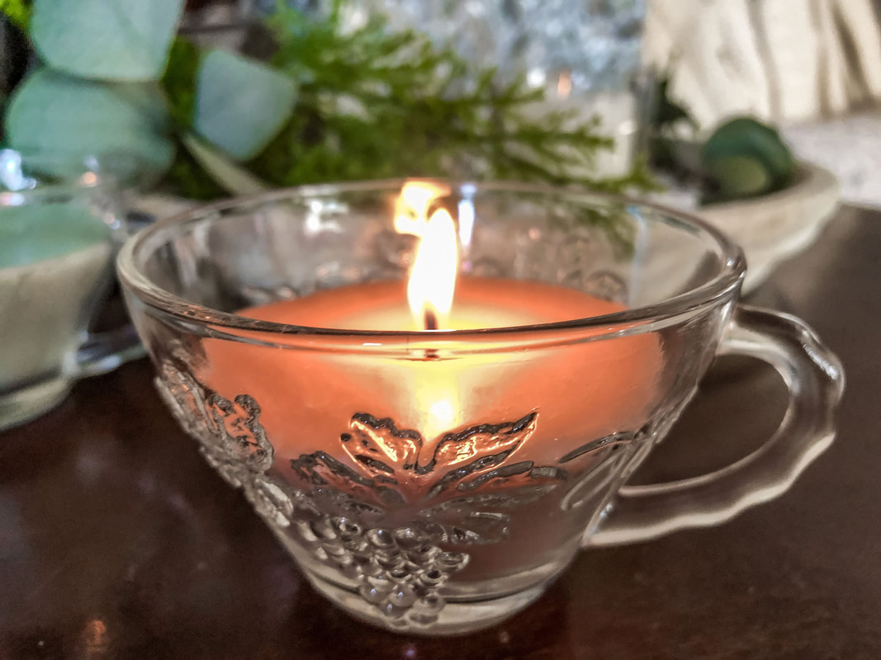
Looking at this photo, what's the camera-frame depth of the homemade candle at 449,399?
14.7 centimeters
